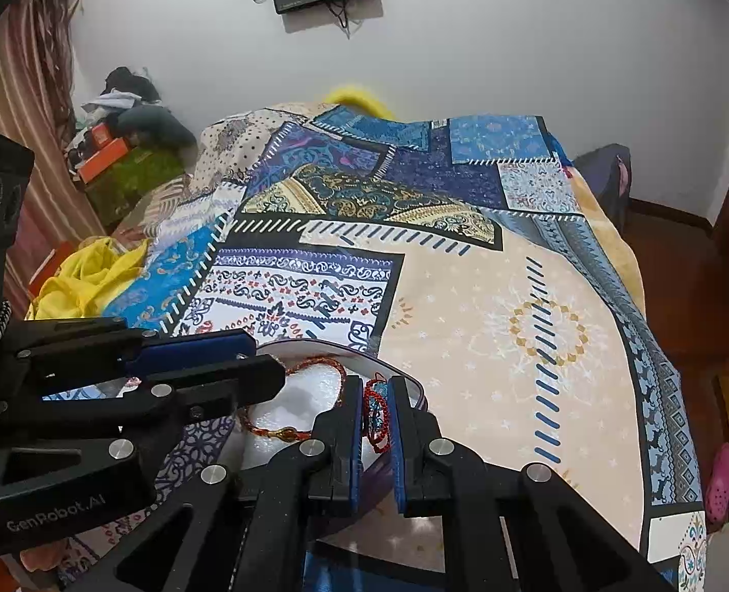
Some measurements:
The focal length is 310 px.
Q: Tell me by how much pixel 528,88 is farther from the camera than the patchwork bedspread near 481,328. (Unit: meters) Answer in a sentence.
A: My estimate is 0.759 m.
Q: What's the depth to pixel 415,337 (meters)? Answer in a sentence.
A: I'd estimate 0.187 m.
Q: Can you see whether pixel 572,223 or pixel 399,54 is farther from the camera? Answer in a sentence.
A: That's pixel 399,54.
Q: How far is pixel 627,348 from where the picture was taken (meters)? Answer in a sentence.
A: I'd estimate 0.152 m.
Q: Is pixel 357,484 more distant from the camera than 0.098 m? (yes/no)
A: No.
Q: Pixel 374,254 is how far from the camera (meters)? Answer in a sentence.
A: It's roughly 0.232 m from the lens.
